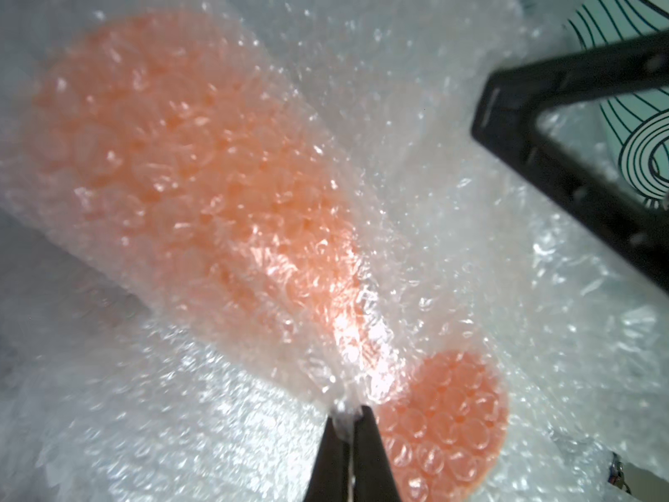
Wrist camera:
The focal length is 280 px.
### Depth of the surface at column 384, row 436 from the viewer? Measure in cm. Just the number.
16.3

### At what distance from the camera does the surface at column 24, row 424 appear? Measure in cm. Just the number.
12.9

### what depth is the surface at column 154, row 450 at
Measure in cm. Just the number.
14.6

### Of the two, the surface at column 587, row 24 and the surface at column 103, row 452, which is closest to the camera?
surface at column 103, row 452

### Give me the direct distance from the surface at column 154, row 450 to the surface at column 384, row 436. Measure in cm. Just the number.
12.3

